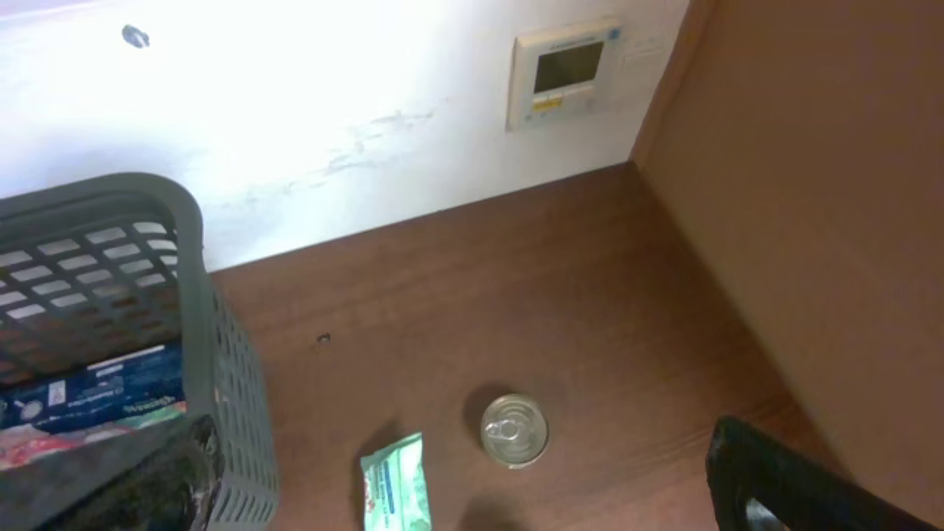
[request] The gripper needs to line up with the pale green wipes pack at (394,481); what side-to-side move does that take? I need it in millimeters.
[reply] Left 76 mm
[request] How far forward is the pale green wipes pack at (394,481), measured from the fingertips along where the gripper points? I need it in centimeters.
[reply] 27.7 cm
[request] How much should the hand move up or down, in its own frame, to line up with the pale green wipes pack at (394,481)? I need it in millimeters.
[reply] Down 332 mm
